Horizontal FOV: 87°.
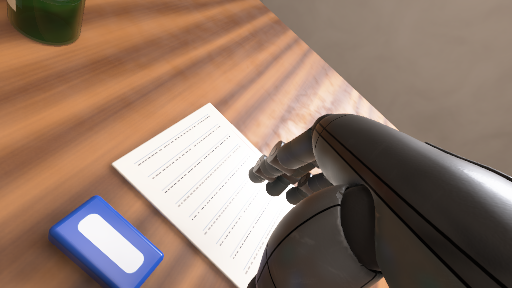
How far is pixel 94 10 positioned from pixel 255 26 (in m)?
0.371

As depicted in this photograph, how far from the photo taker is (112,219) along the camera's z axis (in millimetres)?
237

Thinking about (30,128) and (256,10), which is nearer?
(30,128)

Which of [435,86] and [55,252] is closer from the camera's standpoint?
[55,252]

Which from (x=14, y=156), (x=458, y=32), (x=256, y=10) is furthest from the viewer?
(x=458, y=32)

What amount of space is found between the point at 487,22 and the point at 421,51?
0.369 metres

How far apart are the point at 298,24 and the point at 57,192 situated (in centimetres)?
216.2

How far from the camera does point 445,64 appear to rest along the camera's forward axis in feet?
6.230

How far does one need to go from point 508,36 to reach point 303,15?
130.3 centimetres

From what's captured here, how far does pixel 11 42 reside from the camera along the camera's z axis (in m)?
0.299

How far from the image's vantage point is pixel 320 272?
84 mm

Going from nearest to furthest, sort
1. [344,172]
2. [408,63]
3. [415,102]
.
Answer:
[344,172] → [408,63] → [415,102]

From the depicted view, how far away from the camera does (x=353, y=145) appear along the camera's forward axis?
102mm

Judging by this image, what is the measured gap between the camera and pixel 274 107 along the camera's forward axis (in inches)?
20.46

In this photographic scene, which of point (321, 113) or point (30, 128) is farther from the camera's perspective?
point (321, 113)

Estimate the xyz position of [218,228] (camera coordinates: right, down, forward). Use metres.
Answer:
(-0.043, 0.097, 0.312)

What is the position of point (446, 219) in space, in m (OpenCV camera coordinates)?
(0.042, 0.017, 0.060)

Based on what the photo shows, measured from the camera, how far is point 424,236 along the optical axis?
0.202 ft

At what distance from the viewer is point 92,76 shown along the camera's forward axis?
33.3 centimetres

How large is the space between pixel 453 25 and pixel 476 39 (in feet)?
0.567

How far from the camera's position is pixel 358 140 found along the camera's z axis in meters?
0.102

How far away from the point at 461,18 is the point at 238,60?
6.240 feet

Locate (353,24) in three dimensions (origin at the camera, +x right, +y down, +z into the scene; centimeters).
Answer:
(70.6, -86.6, 197.2)
